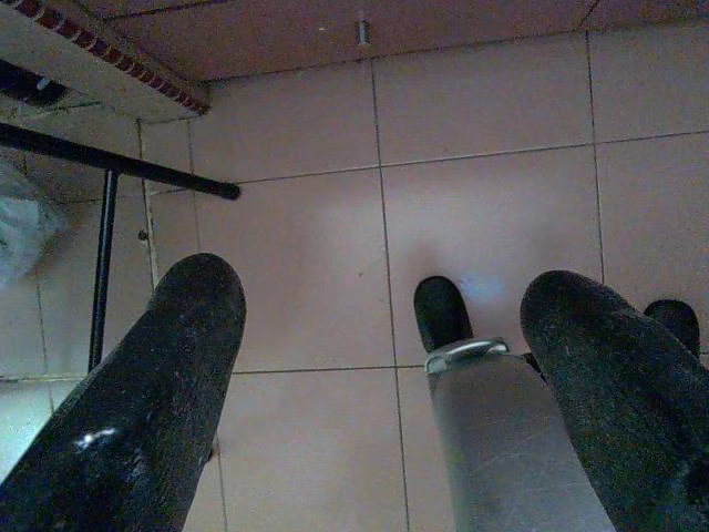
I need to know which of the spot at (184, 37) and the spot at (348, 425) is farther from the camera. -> the spot at (348, 425)
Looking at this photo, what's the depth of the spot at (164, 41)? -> about 511 millimetres
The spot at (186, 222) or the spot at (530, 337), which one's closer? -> the spot at (530, 337)
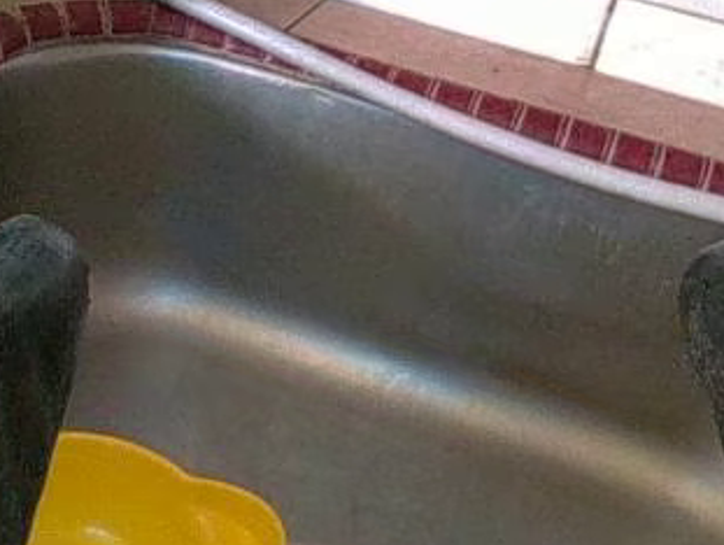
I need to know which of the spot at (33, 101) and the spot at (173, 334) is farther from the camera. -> the spot at (173, 334)
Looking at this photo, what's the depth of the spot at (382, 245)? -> about 421 millimetres
